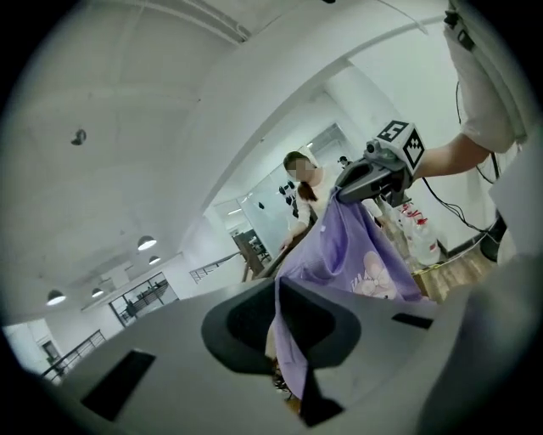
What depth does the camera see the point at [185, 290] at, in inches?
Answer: around 187.1 in
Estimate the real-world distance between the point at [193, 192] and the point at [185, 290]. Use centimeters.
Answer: around 528.8 cm
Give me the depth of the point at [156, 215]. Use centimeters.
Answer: around 302.6 cm
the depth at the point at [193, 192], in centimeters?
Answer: around 236.2 cm
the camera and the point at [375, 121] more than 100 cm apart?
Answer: yes
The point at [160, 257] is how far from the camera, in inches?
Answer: around 173.2 in
